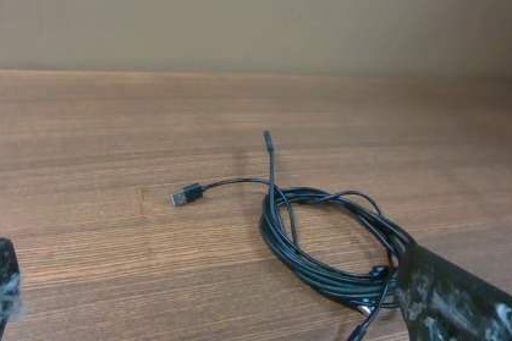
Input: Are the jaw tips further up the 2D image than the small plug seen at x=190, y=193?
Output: no
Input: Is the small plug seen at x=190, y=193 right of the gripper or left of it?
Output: left
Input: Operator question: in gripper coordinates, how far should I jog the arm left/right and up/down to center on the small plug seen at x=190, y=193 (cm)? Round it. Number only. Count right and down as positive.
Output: -2, 15
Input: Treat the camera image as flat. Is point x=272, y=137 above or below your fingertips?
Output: above
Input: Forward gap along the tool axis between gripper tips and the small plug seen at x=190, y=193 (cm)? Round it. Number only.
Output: 23
